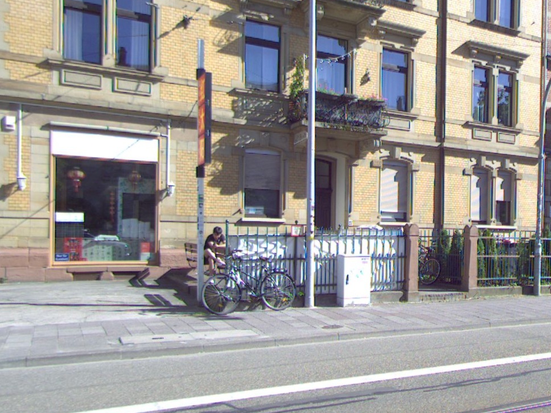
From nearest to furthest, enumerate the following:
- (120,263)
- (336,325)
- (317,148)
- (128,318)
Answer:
(336,325) → (128,318) → (120,263) → (317,148)

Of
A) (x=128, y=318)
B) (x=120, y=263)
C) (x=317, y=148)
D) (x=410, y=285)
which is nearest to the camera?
(x=128, y=318)

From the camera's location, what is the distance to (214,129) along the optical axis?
16.8 metres

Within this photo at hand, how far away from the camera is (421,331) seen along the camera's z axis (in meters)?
8.36

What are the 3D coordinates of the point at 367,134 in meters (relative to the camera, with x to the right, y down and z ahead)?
(2.89, -2.19, 17.48)

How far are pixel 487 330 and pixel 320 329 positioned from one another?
2619 millimetres

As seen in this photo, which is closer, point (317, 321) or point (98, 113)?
point (317, 321)

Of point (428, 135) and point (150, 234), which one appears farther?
point (428, 135)

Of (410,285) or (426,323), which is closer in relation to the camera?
(426,323)

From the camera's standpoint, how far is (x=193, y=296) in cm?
1115

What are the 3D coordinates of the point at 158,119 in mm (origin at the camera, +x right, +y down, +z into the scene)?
(-3022, -2212, 16069)

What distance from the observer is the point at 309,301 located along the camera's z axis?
10855mm

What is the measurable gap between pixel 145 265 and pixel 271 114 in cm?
555

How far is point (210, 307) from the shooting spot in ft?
33.6

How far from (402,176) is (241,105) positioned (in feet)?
19.5

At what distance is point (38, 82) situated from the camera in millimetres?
15185

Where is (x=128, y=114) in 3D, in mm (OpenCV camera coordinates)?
(-3716, -2286, 15876)

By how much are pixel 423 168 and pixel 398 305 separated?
978cm

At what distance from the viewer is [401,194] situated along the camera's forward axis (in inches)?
751

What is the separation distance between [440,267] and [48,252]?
974 centimetres

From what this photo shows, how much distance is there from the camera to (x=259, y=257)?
10779 mm

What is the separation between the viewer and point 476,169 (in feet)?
65.7

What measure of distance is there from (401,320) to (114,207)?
31.7 feet
